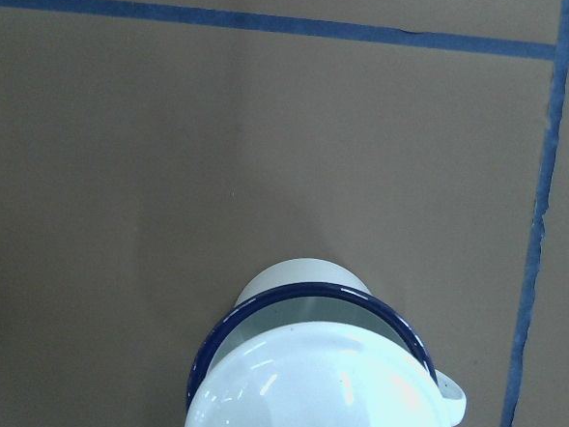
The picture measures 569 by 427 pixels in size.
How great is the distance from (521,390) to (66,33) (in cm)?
37.0

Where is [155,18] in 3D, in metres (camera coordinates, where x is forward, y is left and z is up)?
(0.276, 0.079, 0.119)

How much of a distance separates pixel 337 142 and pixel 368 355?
0.513 feet

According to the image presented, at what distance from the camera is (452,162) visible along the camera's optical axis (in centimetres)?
28.1

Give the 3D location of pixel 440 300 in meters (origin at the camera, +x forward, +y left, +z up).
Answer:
(0.289, -0.101, -0.057)

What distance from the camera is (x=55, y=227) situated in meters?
0.287

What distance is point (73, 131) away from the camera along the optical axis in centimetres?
28.2

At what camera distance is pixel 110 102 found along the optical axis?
0.921 ft

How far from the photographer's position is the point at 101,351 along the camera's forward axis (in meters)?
0.292

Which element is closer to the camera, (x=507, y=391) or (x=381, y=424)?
(x=381, y=424)

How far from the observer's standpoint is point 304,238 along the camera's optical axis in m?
0.286

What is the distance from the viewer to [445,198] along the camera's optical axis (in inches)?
11.15

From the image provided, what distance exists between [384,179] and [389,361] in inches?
5.80

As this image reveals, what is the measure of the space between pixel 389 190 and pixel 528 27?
130 millimetres

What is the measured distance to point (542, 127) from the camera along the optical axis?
0.913 ft

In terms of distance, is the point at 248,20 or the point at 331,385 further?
the point at 248,20

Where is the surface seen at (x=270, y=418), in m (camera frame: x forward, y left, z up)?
(0.153, 0.005, -0.070)

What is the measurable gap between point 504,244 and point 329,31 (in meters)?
0.174

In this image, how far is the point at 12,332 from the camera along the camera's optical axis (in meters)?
0.292

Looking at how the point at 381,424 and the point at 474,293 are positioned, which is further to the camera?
the point at 474,293

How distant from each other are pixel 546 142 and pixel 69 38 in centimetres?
30.3
